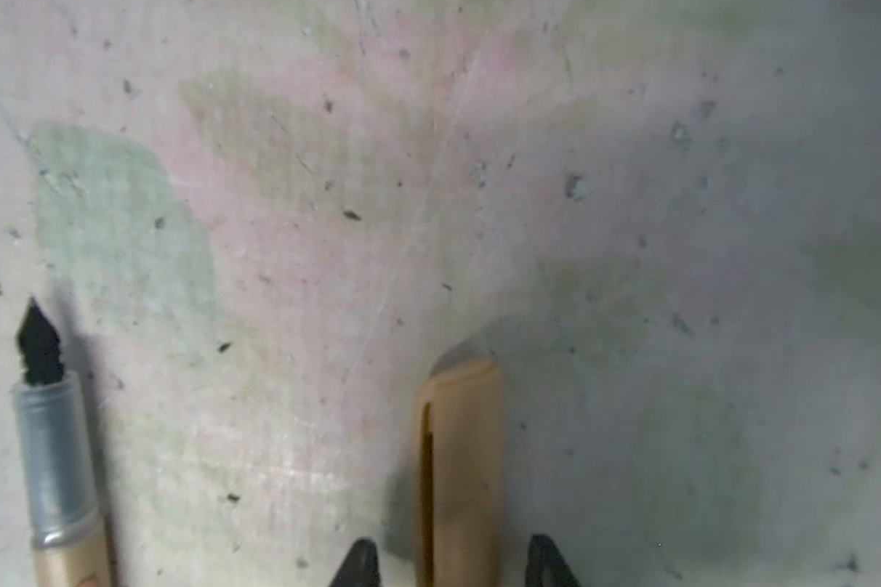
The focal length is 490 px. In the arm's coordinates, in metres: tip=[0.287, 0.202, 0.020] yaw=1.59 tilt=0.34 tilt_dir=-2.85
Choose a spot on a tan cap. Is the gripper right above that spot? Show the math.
Tan cap: at (464, 490)
Going straight down, the gripper lands at: (440, 564)
Gap right in the image ≈ 0.004 m
Gap up in the image ≈ 0.015 m
Image right, in the arm's axes = (cos(yaw), sin(yaw)) = (cos(1.59), sin(1.59)) = (-0.019, 1.000)
Image up, in the arm's axes = (-sin(yaw), cos(yaw)) = (-1.000, -0.019)
Move = gap right × image right + gap up × image up = 0.004 × (-0.019, 1.000) + 0.015 × (-1.000, -0.019) = (-0.015, 0.004) m
Goal = tip + move = (0.287, 0.202) + (-0.015, 0.004) = (0.272, 0.206) m
Length of the move = √((-0.015)² + 0.004²) = 0.016 m
Lined up (within 0.02 m)? 0.016 < 0.02, so yes
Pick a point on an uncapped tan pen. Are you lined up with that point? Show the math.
Uncapped tan pen: at (60, 490)
Going straight down, the gripper lands at: (440, 564)
Gap right in the image ≈ -0.076 m
Gap up in the image ≈ 0.012 m
Image right, in the arm's axes = (cos(yaw), sin(yaw)) = (cos(1.59), sin(1.59)) = (-0.019, 1.000)
Image up, in the arm's axes = (-sin(yaw), cos(yaw)) = (-1.000, -0.019)
Move = gap right × image right + gap up × image up = -0.076 × (-0.019, 1.000) + 0.012 × (-1.000, -0.019) = (-0.011, -0.076) m
Goal = tip + move = (0.287, 0.202) + (-0.011, -0.076) = (0.276, 0.126) m
Length of the move = √((-0.011)² + (-0.076)²) = 0.077 m
Lined up (within 0.02 m)? 0.077 ≥ 0.02, so no
